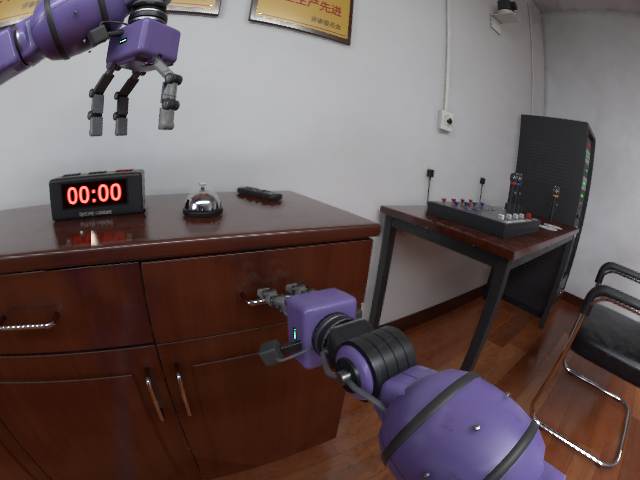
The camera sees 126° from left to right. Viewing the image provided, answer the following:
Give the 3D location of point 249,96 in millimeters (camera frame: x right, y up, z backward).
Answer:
(-225, 458, -835)

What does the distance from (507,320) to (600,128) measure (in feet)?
6.273

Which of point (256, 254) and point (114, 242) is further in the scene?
point (256, 254)

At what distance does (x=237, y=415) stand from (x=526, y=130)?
8.006ft

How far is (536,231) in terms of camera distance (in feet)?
3.439

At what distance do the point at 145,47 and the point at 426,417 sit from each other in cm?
50.3

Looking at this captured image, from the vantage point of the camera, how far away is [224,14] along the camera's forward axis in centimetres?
69.5

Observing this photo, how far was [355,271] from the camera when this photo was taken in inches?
24.41

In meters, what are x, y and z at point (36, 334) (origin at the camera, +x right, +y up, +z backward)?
(-0.488, -0.163, -0.312)

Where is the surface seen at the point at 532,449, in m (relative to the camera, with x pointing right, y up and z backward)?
(0.155, -0.152, -0.132)

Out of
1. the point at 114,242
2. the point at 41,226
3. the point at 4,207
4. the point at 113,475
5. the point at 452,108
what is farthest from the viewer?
the point at 452,108

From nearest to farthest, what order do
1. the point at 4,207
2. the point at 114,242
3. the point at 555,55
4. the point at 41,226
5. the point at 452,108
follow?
the point at 114,242 → the point at 41,226 → the point at 4,207 → the point at 452,108 → the point at 555,55

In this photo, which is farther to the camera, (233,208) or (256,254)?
(233,208)

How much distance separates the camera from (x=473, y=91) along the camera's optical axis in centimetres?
138.3

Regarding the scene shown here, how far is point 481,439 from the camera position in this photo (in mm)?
148

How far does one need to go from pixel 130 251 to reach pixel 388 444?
0.413 m

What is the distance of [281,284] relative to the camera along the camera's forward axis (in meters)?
0.534

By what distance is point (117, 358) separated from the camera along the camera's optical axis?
1.334 feet

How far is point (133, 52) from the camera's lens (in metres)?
0.275

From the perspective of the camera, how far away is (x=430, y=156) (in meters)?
1.331

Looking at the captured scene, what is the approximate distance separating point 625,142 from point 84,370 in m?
3.344

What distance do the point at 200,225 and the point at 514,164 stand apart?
2282mm

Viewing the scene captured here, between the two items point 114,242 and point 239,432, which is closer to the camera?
point 114,242
